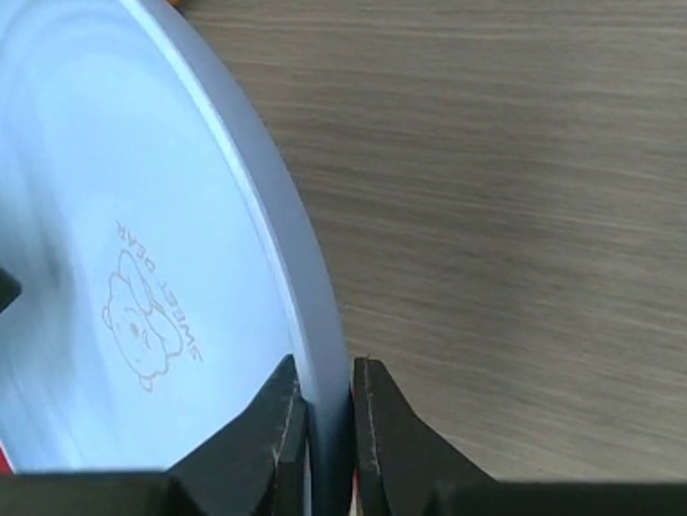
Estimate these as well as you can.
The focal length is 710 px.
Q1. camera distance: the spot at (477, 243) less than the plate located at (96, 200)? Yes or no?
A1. no

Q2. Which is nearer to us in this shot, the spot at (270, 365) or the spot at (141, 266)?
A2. spot at (270, 365)

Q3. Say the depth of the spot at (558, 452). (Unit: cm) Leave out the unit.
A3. 32.5

